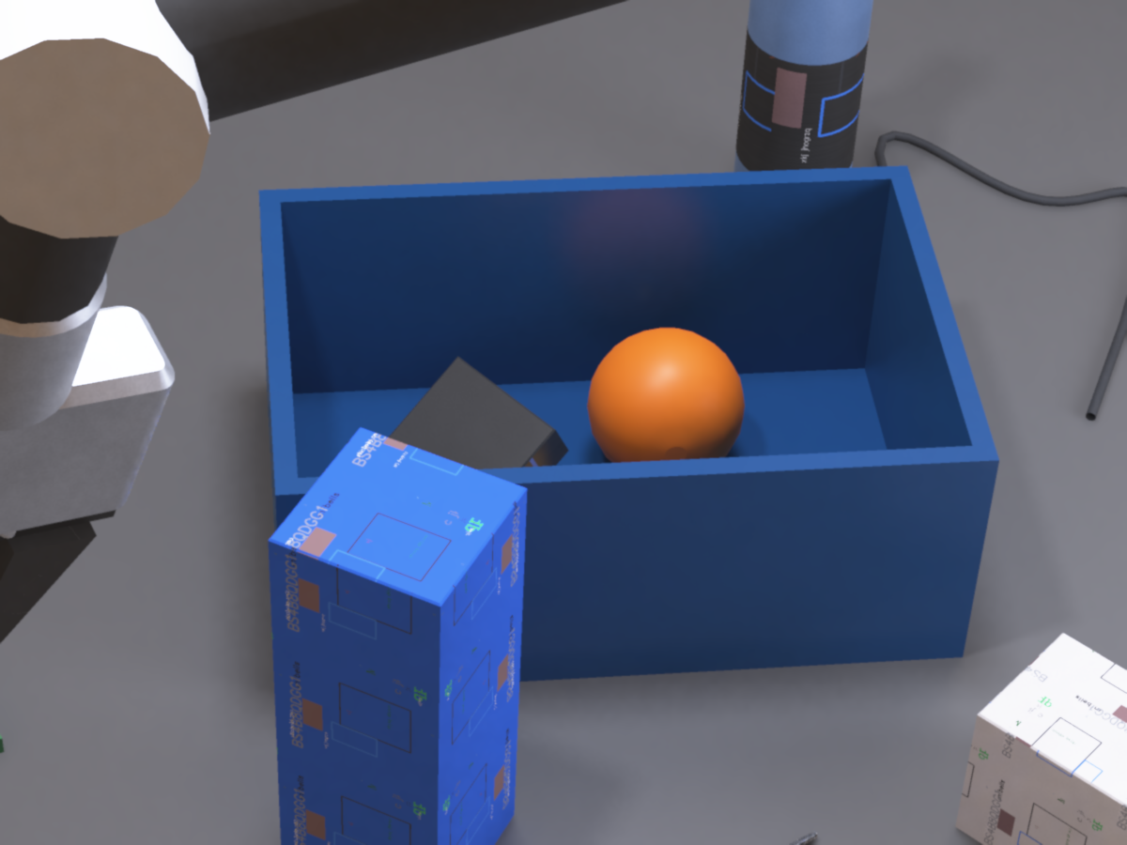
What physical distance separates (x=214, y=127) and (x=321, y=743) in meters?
0.524

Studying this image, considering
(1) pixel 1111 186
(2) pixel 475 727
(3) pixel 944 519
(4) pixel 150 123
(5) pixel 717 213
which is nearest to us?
(4) pixel 150 123

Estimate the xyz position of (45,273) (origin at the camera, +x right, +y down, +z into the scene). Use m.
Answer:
(-0.126, -0.036, 0.731)

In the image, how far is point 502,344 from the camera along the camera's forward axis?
1428 mm

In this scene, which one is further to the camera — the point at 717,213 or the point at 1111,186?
the point at 1111,186

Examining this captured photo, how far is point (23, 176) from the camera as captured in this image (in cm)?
69.0

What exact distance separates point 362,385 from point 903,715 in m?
0.314

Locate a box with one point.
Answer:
(397,651)

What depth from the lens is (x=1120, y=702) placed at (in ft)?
3.983

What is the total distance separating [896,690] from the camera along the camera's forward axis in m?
1.311

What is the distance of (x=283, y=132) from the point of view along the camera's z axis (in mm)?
1591

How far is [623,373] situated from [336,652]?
0.285 m

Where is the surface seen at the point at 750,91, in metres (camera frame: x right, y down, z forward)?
(0.093, -0.164, 1.487)

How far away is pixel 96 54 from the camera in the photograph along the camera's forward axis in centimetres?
66.9

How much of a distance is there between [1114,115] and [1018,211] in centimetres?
10.6

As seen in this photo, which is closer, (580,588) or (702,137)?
(580,588)

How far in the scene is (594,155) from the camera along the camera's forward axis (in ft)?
5.204

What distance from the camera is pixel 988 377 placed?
1.466m
